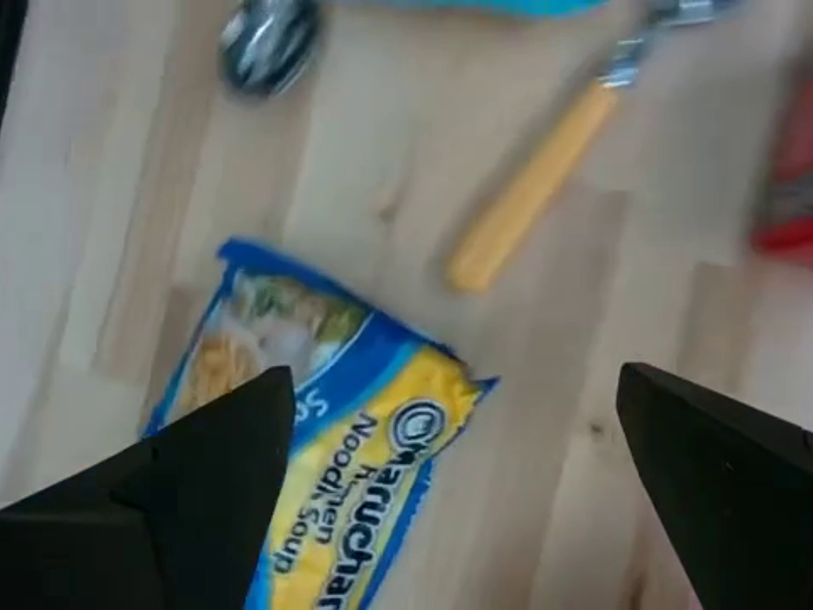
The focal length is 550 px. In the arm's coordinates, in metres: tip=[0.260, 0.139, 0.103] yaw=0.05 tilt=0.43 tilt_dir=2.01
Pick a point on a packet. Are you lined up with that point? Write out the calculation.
Packet: at (385, 390)
Where the gripper would land: (494, 357)
Error right in the image ~ -0.038 m
Error up in the image ~ -0.010 m
Image right, in the arm's axes = (cos(yaw), sin(yaw)) = (cos(0.05), sin(0.05)) = (0.999, 0.050)
Image up, in the arm's axes = (-sin(yaw), cos(yaw)) = (-0.050, 0.999)
Move = error right * image right + error up * image up = -0.038 * (0.999, 0.050) + (-0.010) * (-0.050, 0.999) = (-0.037, -0.012) m
Goal = tip + move = (0.260, 0.139) + (-0.037, -0.012) = (0.223, 0.127) m
Length of the move = sqrt((-0.037)**2 + (-0.012)**2) = 0.039 m
Lined up (within 0.02 m)? 0.039 >= 0.02, so no
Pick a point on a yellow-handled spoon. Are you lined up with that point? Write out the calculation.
Yellow-handled spoon: at (498, 229)
Where the gripper would land: (494, 357)
Error right in the image ~ 0.002 m
Error up in the image ~ 0.050 m
Image right, in the arm's axes = (cos(yaw), sin(yaw)) = (cos(0.05), sin(0.05)) = (0.999, 0.050)
Image up, in the arm's axes = (-sin(yaw), cos(yaw)) = (-0.050, 0.999)
Move = error right * image right + error up * image up = 0.002 * (0.999, 0.050) + 0.050 * (-0.050, 0.999) = (-0.001, 0.050) m
Goal = tip + move = (0.260, 0.139) + (-0.001, 0.050) = (0.259, 0.189) m
Length of the move = sqrt((-0.001)**2 + 0.050**2) = 0.050 m
Lined up (within 0.02 m)? 0.050 >= 0.02, so no
